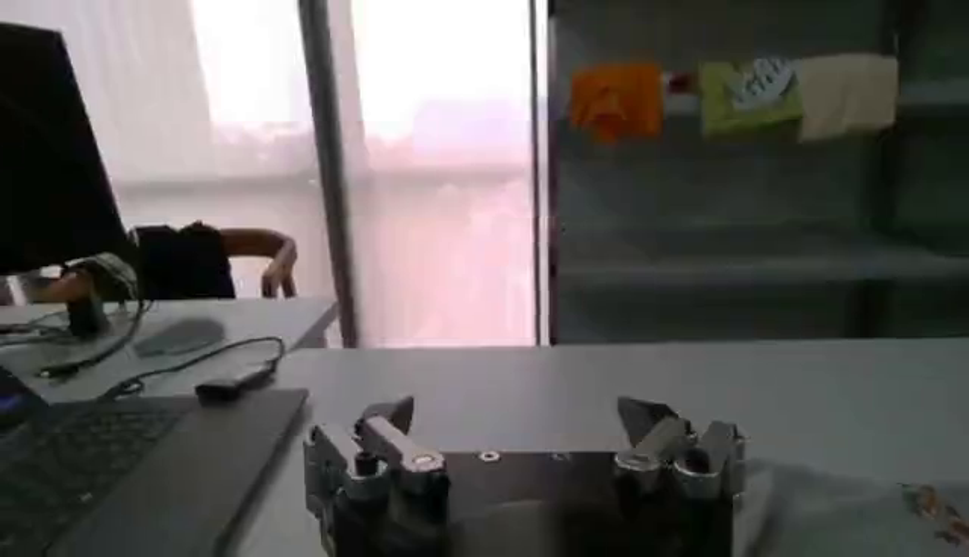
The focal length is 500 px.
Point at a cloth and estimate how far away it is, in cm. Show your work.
Location: (845, 82)
Edges: (802, 99), (897, 92)
Apparent span = √((897 − 802)² + (99 − 92)²) = 95 px
True span ≈ 18.6 cm
Distance = focal length × true span ÷ apparent span = 500 × 18.6 ÷ 95 = 97.9 cm
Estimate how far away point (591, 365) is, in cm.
53.7
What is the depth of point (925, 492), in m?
0.331
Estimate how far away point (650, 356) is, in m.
0.551
